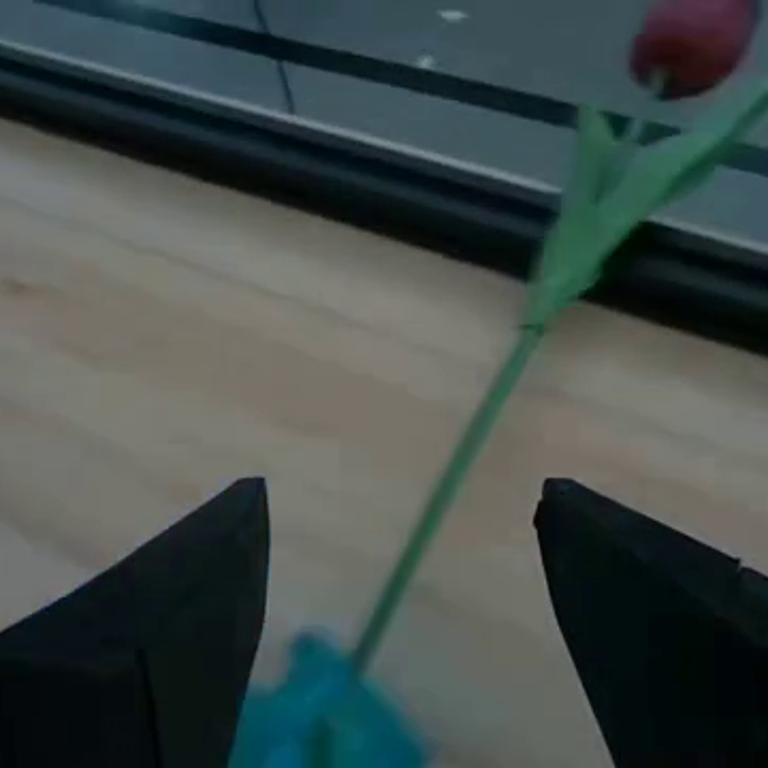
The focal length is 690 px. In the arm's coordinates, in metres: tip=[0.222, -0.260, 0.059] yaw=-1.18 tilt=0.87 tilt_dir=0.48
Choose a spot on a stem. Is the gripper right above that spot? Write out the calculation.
Stem: at (457, 481)
Where the gripper would land: (419, 602)
Gap right in the picture ≈ 0.011 m
Gap up in the picture ≈ 0.032 m
Picture right, in the arm's axes = (cos(yaw), sin(yaw)) = (cos(-1.18), sin(-1.18)) = (0.381, -0.925)
Picture up, in the arm's axes = (-sin(yaw), cos(yaw)) = (0.925, 0.381)
Move = gap right × picture right + gap up × picture up = 0.011 × (0.381, -0.925) + 0.032 × (0.925, 0.381) = (0.034, 0.002) m
New position = tip + move = (0.222, -0.260) + (0.034, 0.002) = (0.256, -0.258) m
Distance to move = √(0.034² + 0.002²) = 0.034 m
Lined up (within 0.02 m)? 0.034 ≥ 0.02, so no
